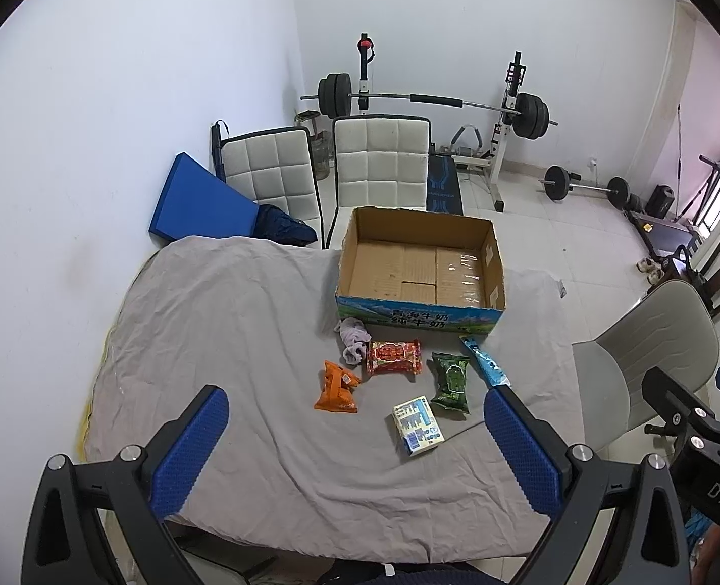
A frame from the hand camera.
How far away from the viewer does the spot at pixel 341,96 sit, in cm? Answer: 154.5 cm
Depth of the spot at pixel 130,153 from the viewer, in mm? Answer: 612 mm
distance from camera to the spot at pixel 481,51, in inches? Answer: 57.6 in
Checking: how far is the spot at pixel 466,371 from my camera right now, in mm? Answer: 522 mm
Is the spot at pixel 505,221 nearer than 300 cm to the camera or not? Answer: Yes
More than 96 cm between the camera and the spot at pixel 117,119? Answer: No
